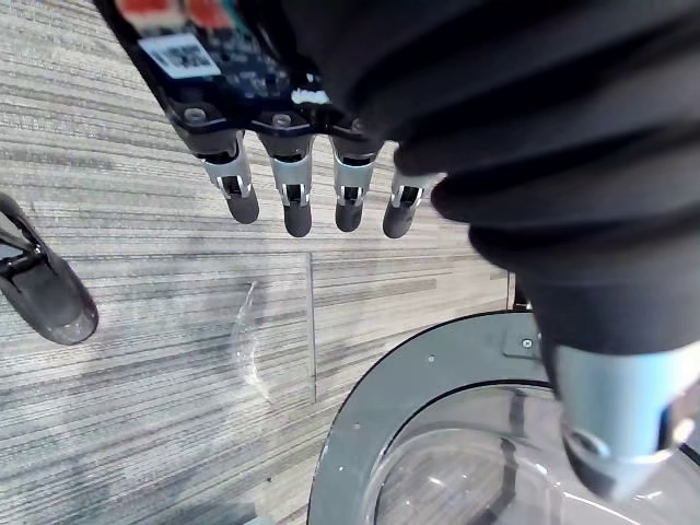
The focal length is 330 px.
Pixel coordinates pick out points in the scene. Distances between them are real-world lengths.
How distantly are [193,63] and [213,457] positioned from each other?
0.560 m

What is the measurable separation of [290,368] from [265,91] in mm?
546

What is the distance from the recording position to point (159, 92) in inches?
3.30

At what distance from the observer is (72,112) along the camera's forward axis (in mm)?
379

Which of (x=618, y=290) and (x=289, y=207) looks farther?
(x=289, y=207)

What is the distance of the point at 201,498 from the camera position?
19.14 inches

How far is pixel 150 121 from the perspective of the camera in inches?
16.70

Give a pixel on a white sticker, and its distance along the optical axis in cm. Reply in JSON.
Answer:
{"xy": [181, 51], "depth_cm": 7.1}

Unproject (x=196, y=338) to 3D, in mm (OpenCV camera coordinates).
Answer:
(-232, 94, 474)

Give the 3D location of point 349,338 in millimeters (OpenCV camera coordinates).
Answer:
(-19, 133, 668)

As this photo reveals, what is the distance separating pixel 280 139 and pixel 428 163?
6.2 centimetres

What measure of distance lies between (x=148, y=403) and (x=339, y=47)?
51.4cm

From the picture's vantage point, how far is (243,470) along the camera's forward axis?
526 millimetres

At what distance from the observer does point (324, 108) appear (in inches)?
3.61

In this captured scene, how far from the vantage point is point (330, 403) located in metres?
0.644

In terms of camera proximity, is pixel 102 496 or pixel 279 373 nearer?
pixel 102 496

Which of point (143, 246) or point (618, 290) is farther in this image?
point (143, 246)

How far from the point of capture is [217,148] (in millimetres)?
110
